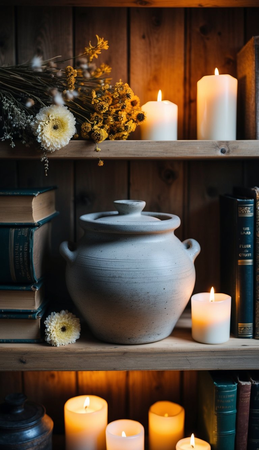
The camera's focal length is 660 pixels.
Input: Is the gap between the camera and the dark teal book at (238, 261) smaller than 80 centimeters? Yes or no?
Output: no
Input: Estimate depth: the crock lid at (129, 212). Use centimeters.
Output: 114.7 centimeters
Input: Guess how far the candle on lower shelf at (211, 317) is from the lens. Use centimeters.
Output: 110.8 centimeters
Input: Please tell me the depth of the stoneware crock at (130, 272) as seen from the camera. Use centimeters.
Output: 106.0 centimeters
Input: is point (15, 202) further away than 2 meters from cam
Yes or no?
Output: no
